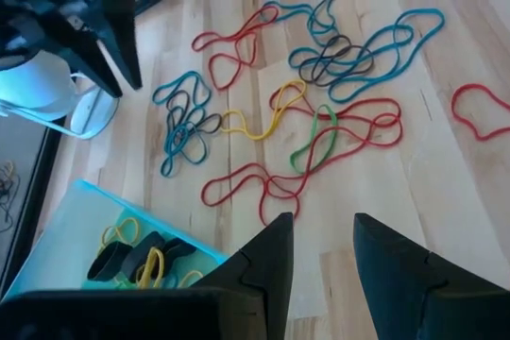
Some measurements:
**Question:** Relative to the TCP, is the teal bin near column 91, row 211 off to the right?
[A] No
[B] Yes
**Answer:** A

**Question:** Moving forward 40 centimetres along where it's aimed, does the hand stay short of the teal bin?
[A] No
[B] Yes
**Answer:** A

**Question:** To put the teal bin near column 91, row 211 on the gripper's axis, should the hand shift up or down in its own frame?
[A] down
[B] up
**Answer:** A

